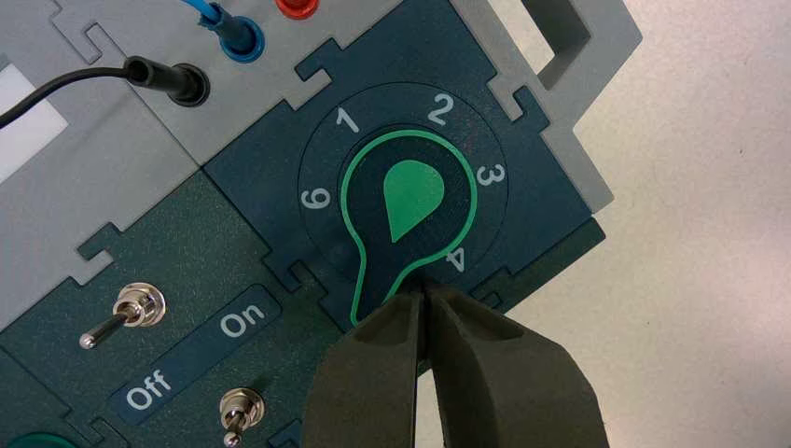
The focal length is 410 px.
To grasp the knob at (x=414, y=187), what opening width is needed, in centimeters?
2 centimeters
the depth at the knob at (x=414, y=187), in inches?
5 inches
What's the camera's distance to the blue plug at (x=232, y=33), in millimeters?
114 millimeters
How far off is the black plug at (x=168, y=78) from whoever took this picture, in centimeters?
11 centimeters
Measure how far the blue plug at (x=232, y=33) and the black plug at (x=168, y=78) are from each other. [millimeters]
22 millimeters
